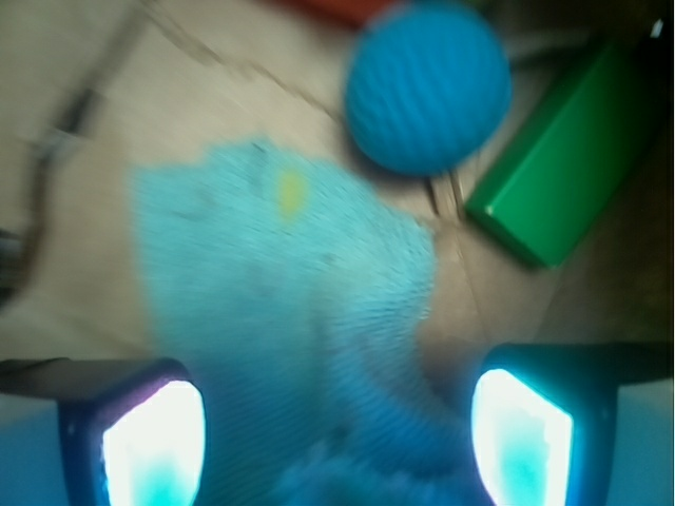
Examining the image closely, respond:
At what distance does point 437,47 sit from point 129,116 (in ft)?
0.31

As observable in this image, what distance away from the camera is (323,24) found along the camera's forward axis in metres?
0.10

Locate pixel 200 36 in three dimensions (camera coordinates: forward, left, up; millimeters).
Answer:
(108, 39, 72)

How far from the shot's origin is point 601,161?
90mm

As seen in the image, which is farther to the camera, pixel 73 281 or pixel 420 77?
pixel 73 281

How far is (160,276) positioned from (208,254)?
0.02 meters

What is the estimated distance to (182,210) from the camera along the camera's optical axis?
111mm

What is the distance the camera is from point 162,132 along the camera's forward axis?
0.11 meters

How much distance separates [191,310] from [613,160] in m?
0.13

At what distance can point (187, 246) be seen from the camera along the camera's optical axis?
111mm

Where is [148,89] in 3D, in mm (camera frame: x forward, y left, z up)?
(110, 56, 55)

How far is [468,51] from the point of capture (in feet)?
0.25

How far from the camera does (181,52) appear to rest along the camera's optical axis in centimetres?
10.9

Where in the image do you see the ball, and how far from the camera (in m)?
(427, 83), 0.077 m

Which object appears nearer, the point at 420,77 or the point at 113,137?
the point at 420,77

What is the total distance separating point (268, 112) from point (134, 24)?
0.174ft

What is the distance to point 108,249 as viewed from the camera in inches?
4.38

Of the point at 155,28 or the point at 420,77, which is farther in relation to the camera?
the point at 155,28

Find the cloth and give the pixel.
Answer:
(286, 307)
